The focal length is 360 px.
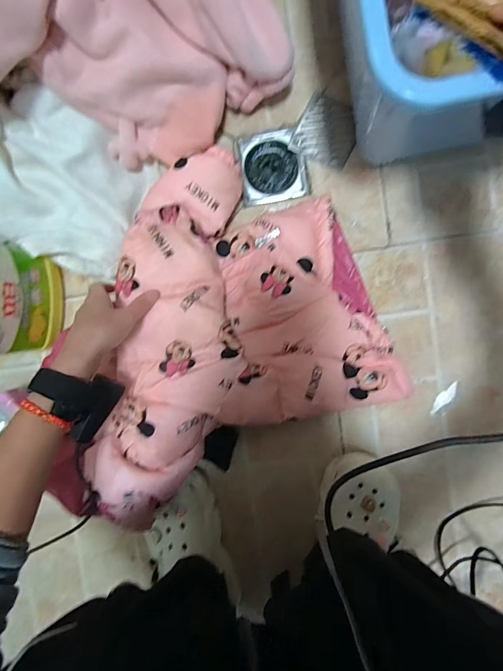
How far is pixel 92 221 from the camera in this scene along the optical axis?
1.596ft

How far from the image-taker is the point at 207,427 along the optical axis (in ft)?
1.547

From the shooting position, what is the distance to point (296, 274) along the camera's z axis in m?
0.488

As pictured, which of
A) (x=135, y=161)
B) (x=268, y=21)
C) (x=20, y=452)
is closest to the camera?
(x=20, y=452)

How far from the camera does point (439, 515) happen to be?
21.25 inches

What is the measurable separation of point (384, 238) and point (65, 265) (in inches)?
18.78

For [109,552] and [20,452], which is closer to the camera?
[20,452]

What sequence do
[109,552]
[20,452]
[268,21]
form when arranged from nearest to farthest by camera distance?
[20,452], [268,21], [109,552]

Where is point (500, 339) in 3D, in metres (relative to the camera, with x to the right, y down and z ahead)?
(0.364, 0.006, 0.521)

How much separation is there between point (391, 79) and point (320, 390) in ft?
1.095

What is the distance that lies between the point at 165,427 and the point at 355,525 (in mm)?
284

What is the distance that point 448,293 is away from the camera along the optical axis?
522 mm

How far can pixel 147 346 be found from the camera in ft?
1.453

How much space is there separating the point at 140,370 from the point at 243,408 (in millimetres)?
138

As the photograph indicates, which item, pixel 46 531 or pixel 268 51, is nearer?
pixel 268 51

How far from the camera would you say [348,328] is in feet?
1.593

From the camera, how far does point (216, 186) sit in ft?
1.558

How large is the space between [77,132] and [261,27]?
265 mm

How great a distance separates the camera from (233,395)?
0.451 metres

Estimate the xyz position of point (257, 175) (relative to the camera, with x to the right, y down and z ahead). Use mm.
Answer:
(9, -246, 546)

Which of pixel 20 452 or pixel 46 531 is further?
pixel 46 531

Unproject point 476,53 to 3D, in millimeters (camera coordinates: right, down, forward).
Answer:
(171, -214, 271)

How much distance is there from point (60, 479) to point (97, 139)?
17.67 inches
